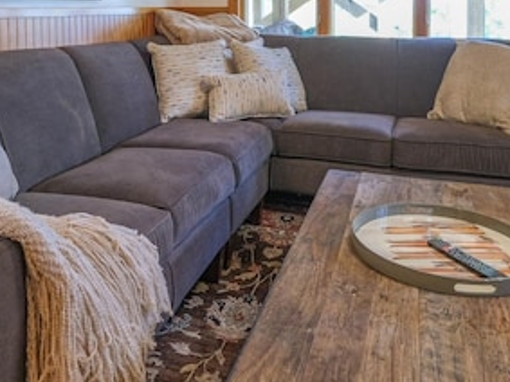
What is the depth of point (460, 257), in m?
1.363
